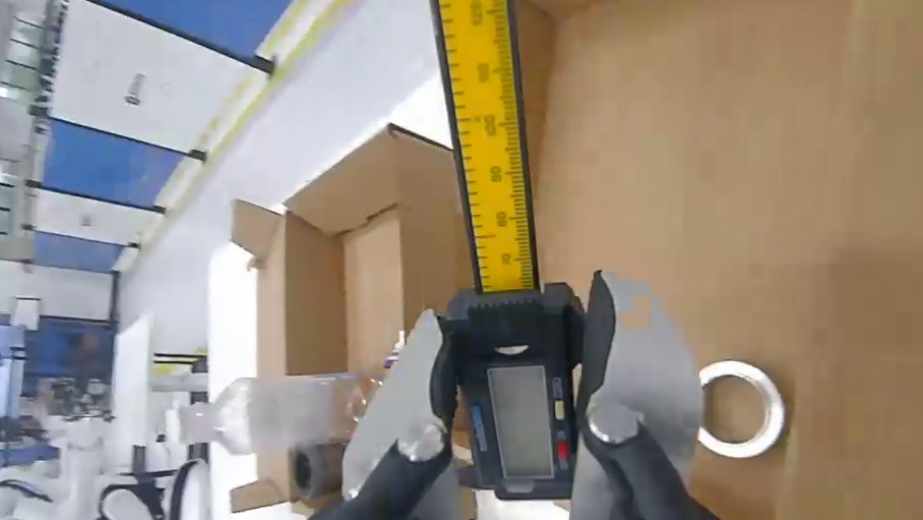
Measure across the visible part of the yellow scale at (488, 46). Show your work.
Physical size ≈ 1.5 cm
Edge pixels: (440, 51), (516, 44)
Size in pixels = sqrt((516 - 440)^2 + (51 - 44)^2) = 76 px
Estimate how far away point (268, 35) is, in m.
2.863
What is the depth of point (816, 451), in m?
0.180
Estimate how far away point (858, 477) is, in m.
0.173
